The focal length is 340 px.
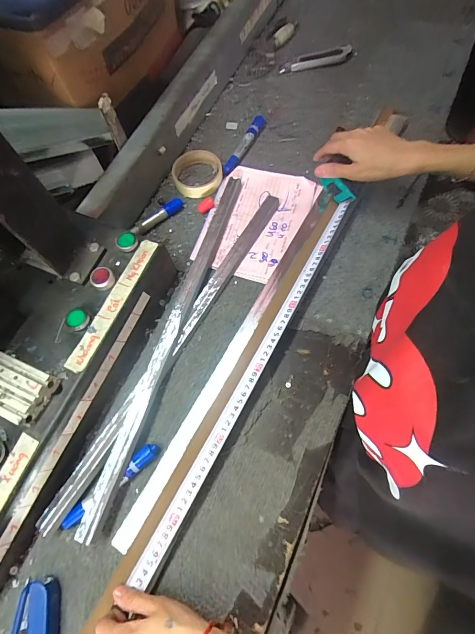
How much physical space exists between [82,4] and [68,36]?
0.134 feet

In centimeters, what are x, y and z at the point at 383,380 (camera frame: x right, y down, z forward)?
(11.0, 4.8, 26.0)

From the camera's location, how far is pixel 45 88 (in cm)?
48.2

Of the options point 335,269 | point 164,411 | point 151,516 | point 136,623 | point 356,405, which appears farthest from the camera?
point 335,269

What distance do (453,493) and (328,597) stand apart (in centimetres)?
122.9

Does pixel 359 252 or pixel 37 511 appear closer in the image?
pixel 37 511

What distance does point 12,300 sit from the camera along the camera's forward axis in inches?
17.79

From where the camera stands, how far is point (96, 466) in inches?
16.67

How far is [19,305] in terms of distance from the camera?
45.2cm

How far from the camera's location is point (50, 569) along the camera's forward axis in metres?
0.401

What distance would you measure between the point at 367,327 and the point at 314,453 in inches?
7.28

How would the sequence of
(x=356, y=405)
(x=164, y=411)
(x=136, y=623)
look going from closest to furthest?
(x=356, y=405), (x=136, y=623), (x=164, y=411)

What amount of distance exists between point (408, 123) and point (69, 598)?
844mm

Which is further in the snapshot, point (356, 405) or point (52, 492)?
point (52, 492)

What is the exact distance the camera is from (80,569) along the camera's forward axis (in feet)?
1.313

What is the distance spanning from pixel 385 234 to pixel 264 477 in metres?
0.401

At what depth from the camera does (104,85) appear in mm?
535

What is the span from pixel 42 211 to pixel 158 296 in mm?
184

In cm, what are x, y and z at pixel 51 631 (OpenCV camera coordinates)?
(-20.1, 34.1, 37.4)

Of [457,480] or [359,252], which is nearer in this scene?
[457,480]

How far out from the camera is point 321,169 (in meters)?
0.486

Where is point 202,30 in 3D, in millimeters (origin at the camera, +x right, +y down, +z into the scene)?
(-71, -588, 706)

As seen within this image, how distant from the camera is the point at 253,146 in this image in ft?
2.058
